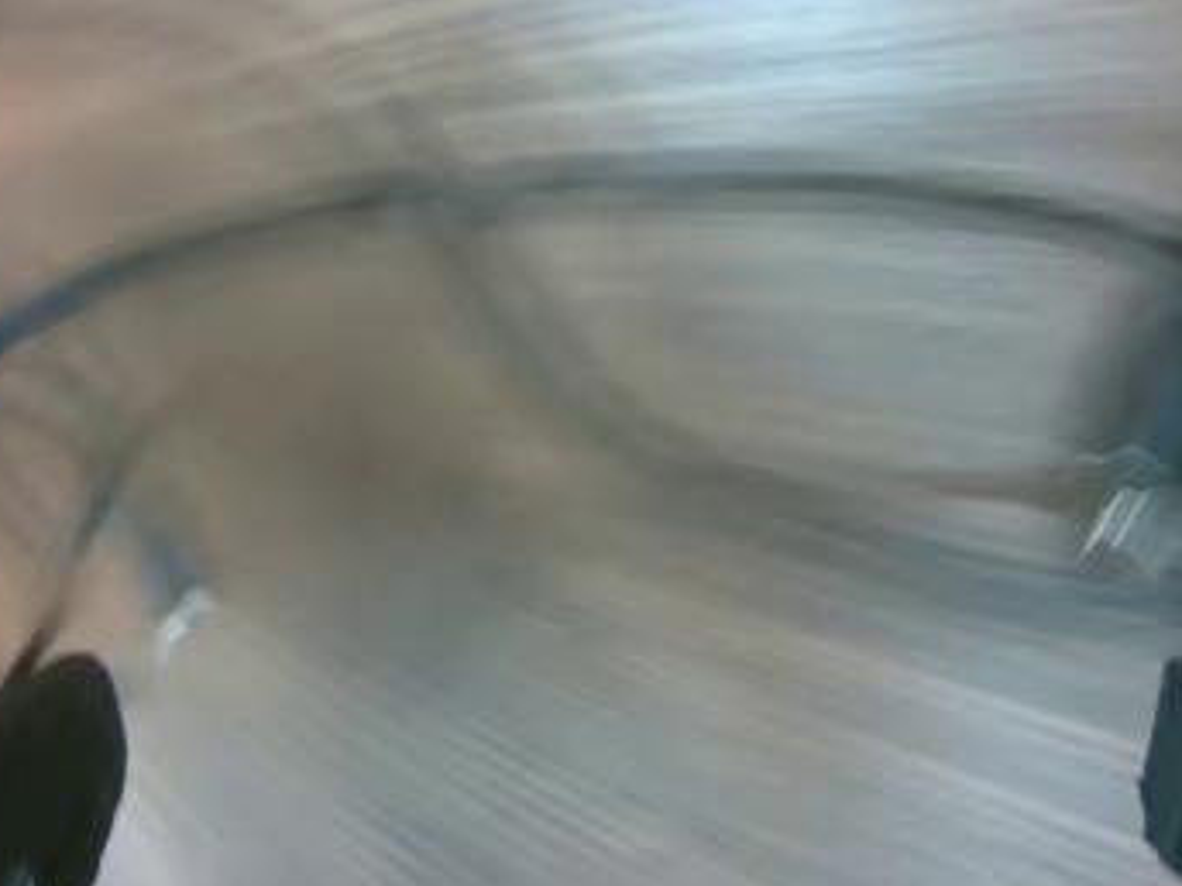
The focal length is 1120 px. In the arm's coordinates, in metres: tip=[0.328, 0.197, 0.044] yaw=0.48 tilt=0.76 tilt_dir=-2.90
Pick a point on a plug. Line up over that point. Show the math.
Plug: at (1152, 492)
Where the gripper would land: (959, 518)
Error right in the image ≈ 0.021 m
Error up in the image ≈ 0.010 m
Image right, in the arm's axes = (cos(yaw), sin(yaw)) = (cos(0.48), sin(0.48)) = (0.887, 0.462)
Image up, in the arm's axes = (-sin(yaw), cos(yaw)) = (-0.462, 0.887)
Move = error right · image right + error up · image up = 0.021 · (0.887, 0.462) + 0.010 · (-0.462, 0.887) = (0.014, 0.019) m
New position = tip + move = (0.328, 0.197) + (0.014, 0.019) = (0.342, 0.216) m
Length of the move = √(0.014² + 0.019²) = 0.024 m
Lined up before the move (within 0.02 m)? 0.024 ≥ 0.02, so no
